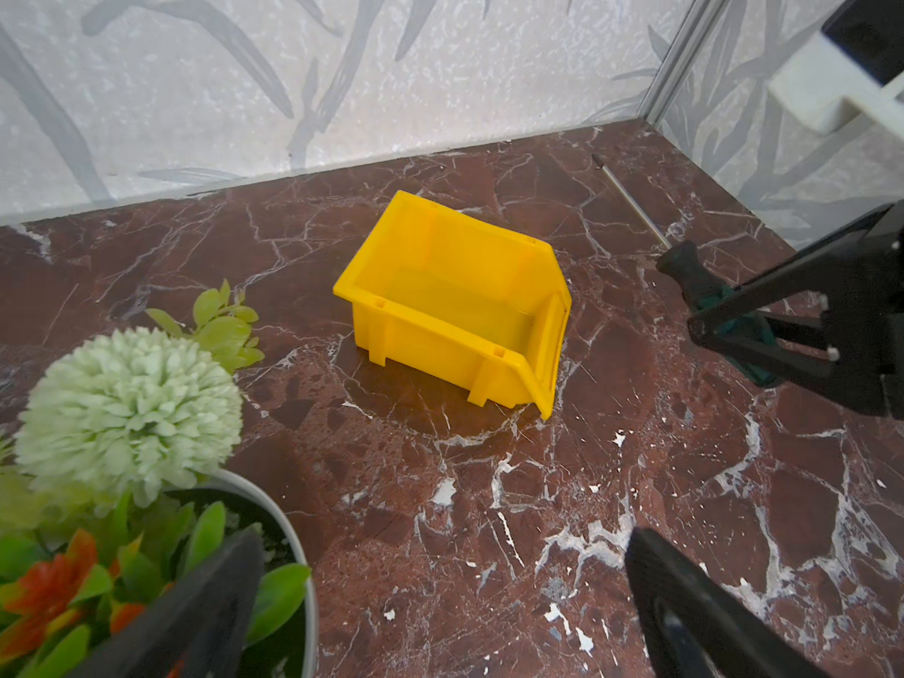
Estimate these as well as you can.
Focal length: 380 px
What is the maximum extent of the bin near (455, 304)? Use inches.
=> 7.3 inches
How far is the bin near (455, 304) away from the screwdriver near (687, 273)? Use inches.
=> 7.9 inches
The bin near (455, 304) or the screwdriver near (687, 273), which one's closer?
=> the screwdriver
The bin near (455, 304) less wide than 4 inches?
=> nope
